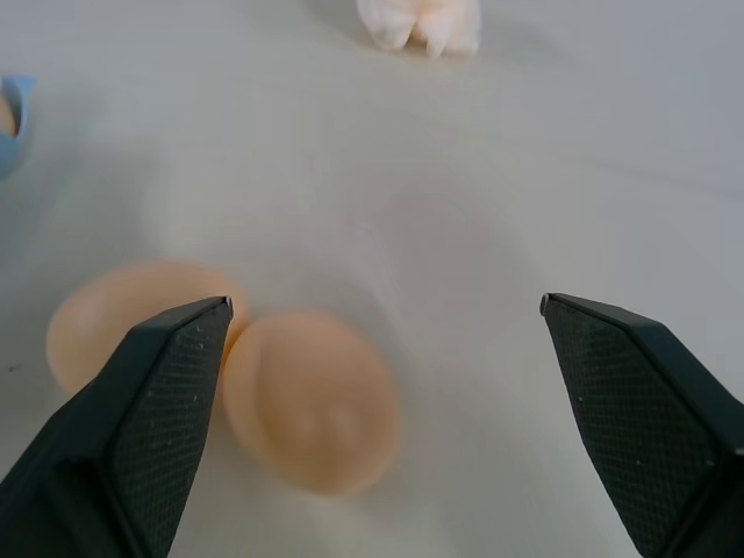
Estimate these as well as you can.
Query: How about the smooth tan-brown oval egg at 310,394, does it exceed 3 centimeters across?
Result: yes
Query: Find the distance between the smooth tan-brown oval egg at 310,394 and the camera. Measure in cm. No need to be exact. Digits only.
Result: 11
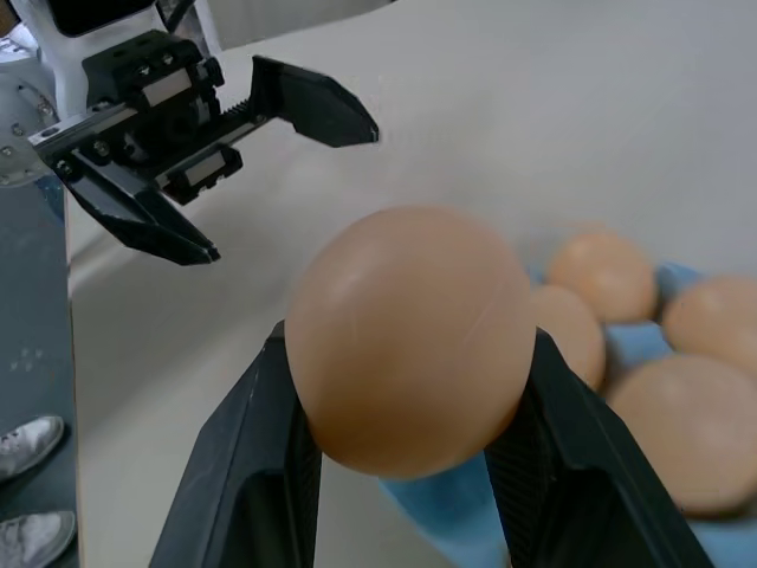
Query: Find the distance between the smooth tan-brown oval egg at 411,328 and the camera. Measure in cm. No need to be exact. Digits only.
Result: 6
